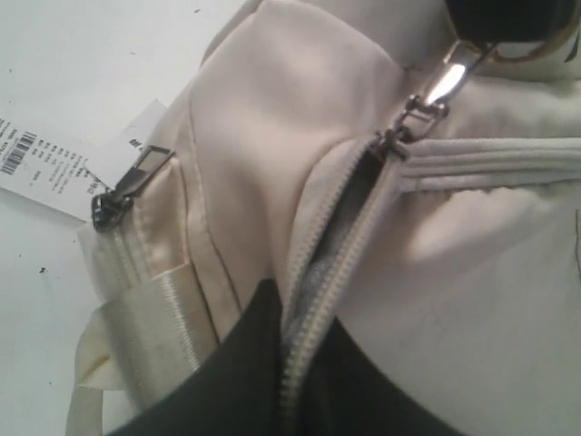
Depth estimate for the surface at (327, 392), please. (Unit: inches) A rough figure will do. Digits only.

3

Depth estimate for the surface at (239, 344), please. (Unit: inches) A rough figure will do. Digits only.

3

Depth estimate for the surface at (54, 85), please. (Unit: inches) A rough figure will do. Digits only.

12

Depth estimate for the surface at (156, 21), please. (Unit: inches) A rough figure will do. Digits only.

13

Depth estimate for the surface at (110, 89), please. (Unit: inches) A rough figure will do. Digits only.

12

